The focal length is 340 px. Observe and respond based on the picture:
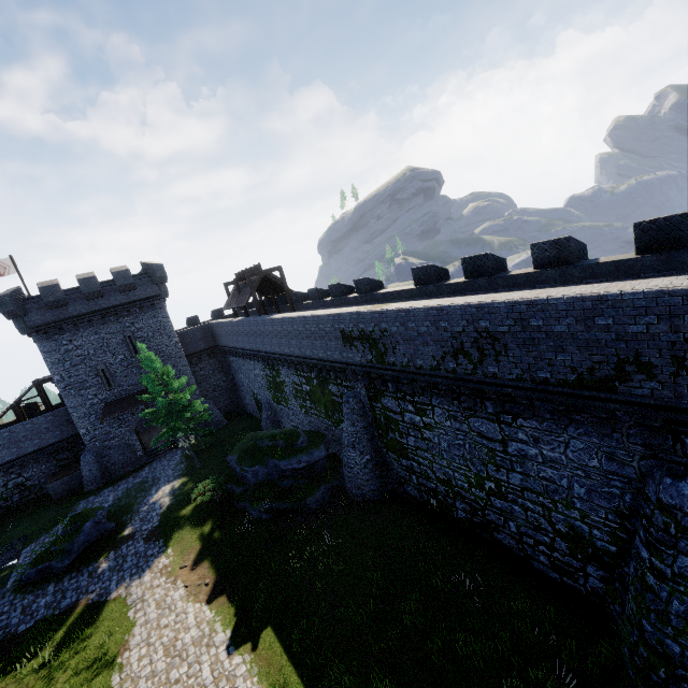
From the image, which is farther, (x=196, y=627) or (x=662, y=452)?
(x=196, y=627)

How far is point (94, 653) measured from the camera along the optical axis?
13.7 m

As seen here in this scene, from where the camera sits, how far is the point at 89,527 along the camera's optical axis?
822 inches

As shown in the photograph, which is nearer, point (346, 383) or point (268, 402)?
point (346, 383)

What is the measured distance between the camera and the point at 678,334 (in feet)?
22.6

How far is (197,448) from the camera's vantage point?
100 ft

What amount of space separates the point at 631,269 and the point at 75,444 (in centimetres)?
4138

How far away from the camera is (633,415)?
333 inches

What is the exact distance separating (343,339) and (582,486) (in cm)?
1065

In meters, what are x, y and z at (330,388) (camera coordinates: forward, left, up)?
(20.80, 0.81, -2.70)

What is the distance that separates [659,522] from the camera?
8031 millimetres

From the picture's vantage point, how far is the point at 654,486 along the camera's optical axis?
827cm

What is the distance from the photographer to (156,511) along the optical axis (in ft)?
75.0

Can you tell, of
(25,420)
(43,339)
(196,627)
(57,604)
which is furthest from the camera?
(25,420)

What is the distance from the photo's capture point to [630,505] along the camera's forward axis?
9.27m

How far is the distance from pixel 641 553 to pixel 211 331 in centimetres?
3623

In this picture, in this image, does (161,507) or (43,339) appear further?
(43,339)

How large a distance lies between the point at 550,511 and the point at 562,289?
7.43m

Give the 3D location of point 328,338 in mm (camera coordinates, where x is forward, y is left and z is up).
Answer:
(17906, 811, 308)

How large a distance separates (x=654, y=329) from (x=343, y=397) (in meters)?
14.7

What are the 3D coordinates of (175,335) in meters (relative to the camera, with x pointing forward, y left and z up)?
(33.22, 16.25, 0.78)

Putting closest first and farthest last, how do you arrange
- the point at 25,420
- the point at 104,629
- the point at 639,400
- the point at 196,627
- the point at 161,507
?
the point at 639,400
the point at 196,627
the point at 104,629
the point at 161,507
the point at 25,420

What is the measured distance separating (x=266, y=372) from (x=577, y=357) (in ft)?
79.5
